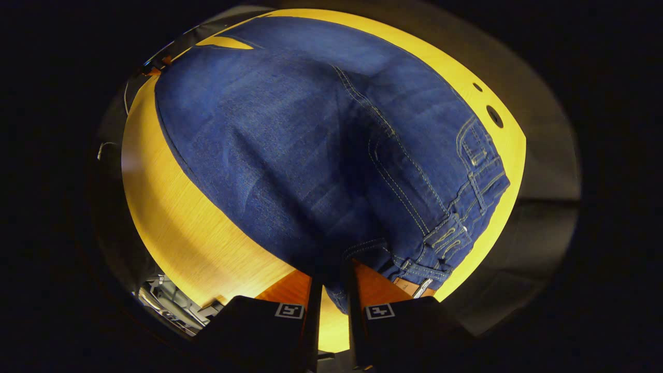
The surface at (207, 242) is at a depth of 121 millimeters.
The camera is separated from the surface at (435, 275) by 108 millimeters.
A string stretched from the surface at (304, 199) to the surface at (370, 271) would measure 76 millimeters.
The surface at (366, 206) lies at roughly 120 millimeters from the camera.
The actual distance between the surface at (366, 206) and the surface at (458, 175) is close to 106 millimeters.
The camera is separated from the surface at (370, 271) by 103 millimeters.
